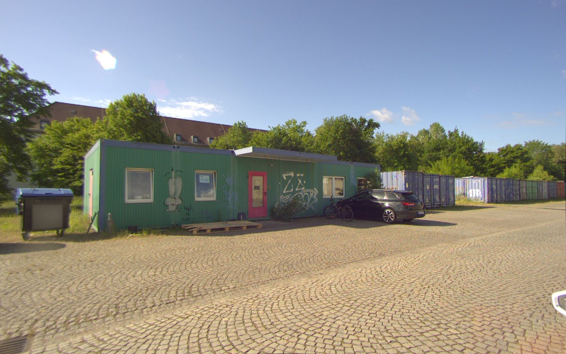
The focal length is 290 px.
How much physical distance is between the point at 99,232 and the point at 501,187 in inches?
1481

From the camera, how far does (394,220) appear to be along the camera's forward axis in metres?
12.4

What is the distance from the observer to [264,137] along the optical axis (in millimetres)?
37158

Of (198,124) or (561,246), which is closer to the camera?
(561,246)

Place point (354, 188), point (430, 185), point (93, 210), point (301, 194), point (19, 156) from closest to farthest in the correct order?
point (93, 210) < point (301, 194) < point (354, 188) < point (430, 185) < point (19, 156)

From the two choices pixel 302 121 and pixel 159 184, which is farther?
pixel 302 121

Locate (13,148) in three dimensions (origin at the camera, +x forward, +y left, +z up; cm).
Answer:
(2650, 2483, 270)

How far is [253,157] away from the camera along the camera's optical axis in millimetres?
13180

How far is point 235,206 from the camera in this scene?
1250cm

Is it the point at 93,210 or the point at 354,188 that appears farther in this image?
the point at 354,188

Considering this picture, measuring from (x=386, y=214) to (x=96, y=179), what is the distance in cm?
1110

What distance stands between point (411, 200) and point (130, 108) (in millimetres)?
31223

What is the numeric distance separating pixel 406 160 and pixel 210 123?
5047 centimetres

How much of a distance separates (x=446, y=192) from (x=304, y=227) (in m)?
18.8

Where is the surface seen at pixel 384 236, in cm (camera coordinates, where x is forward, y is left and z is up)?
(890, -306, -169)

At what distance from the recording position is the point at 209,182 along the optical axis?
39.9 feet

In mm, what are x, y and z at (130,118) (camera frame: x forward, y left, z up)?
(31774, 16939, 6395)

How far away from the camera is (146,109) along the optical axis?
3322 cm

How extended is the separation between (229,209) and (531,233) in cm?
1064

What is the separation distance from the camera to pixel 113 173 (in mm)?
9733

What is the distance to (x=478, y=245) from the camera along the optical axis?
7.55 meters

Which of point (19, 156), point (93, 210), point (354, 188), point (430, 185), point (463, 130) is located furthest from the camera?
point (463, 130)

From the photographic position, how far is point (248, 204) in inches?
510
